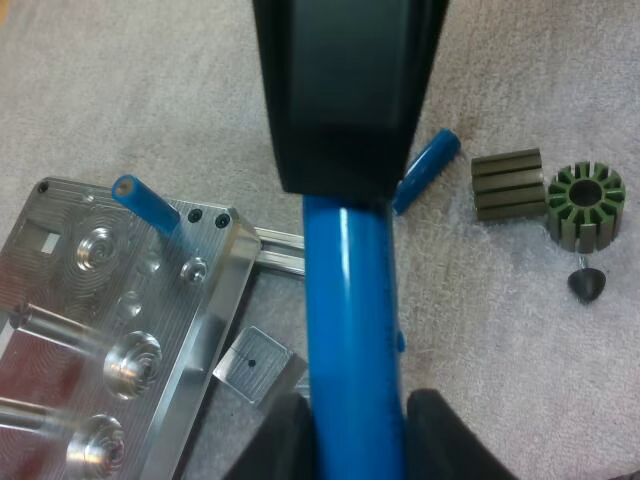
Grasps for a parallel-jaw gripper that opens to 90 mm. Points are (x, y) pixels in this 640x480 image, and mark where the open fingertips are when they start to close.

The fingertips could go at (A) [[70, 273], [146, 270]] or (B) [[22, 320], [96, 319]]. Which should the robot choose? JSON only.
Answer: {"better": "B", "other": "misses"}

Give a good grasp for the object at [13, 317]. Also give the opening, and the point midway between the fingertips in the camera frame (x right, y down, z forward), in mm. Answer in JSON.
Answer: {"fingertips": [[42, 358], [71, 301]], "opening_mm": 39, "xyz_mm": [-172, 49, 384]}

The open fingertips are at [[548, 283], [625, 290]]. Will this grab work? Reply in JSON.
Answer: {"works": true}

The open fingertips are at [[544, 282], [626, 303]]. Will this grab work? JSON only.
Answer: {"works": true}

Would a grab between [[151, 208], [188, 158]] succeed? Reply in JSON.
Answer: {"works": false, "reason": "finger_hits_object"}

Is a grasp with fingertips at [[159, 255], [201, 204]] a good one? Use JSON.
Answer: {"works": false, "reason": "misses"}

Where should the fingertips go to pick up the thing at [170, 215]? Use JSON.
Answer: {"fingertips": [[133, 234], [173, 185]]}

